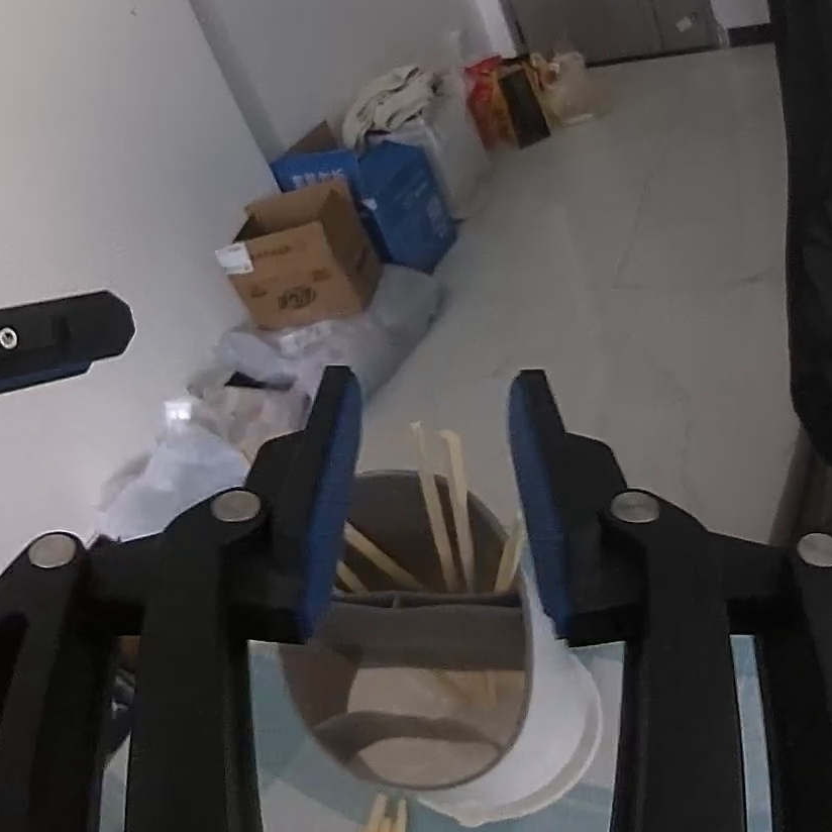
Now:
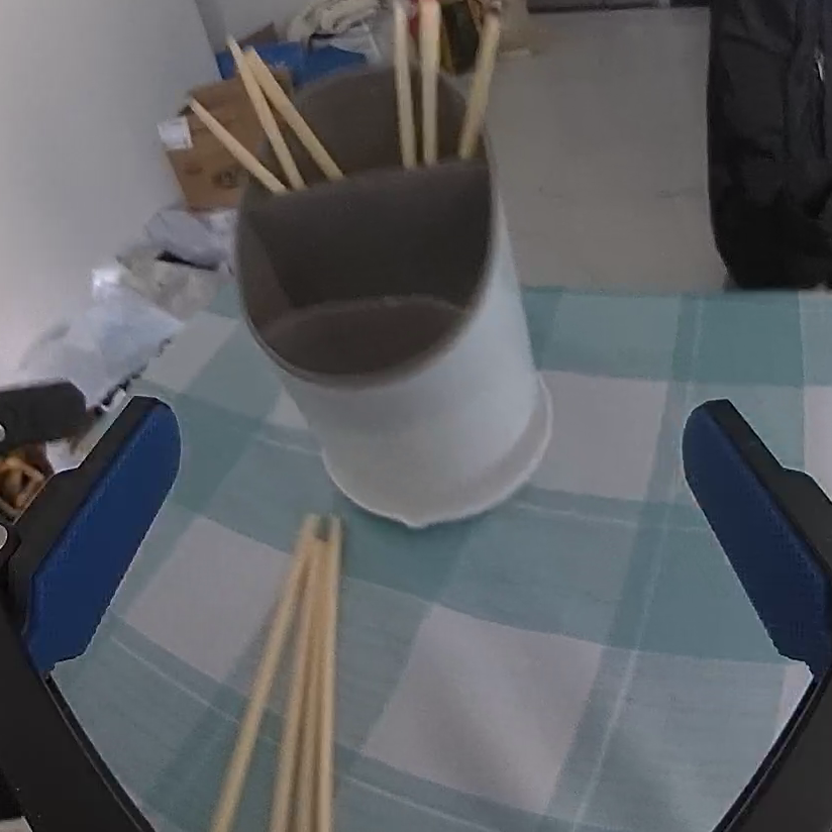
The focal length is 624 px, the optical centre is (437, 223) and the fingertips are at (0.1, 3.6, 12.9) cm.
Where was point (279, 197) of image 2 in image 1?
[335, 604]
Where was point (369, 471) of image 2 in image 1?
[426, 800]
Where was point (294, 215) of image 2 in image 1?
[346, 624]
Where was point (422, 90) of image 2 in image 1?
[448, 507]
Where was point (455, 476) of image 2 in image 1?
[506, 802]
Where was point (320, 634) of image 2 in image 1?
out of view
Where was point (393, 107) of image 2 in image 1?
[426, 524]
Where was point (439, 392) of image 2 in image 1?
[486, 786]
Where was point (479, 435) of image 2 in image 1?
[525, 783]
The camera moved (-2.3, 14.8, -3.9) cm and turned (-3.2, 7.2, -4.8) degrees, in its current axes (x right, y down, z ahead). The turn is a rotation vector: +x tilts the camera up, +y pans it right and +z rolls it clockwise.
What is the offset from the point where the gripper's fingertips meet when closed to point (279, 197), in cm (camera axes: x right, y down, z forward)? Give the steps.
In image 1: (335, 604)
Lens distortion: too large to triangulate
Depth by eye ≈ 25.5 cm
Right of the camera = (x - centre x) * depth / focal length = (279 - 437) * 25.5 / 624 = -6.5 cm
Down from the camera = (y - centre y) * depth / focal length = (197 - 223) * 25.5 / 624 = -1.1 cm
Offset = (right, down, depth) - fingertips = (-6.5, -1.1, 25.5) - (0.1, 3.6, 12.9) = (-6.6, -4.7, 12.6) cm
Between the fingers? no
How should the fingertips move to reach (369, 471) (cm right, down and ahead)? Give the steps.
In image 1: (426, 800)
Lens distortion: too large to triangulate
Depth by eye ≈ 24.5 cm
Right of the camera ≈ -2.9 cm
Down from the camera ≈ 10.3 cm
Offset = (right, down, depth) - fingertips = (-2.9, 10.3, 24.5) - (0.1, 3.6, 12.9) = (-3.0, 6.7, 11.6) cm
Between the fingers? no
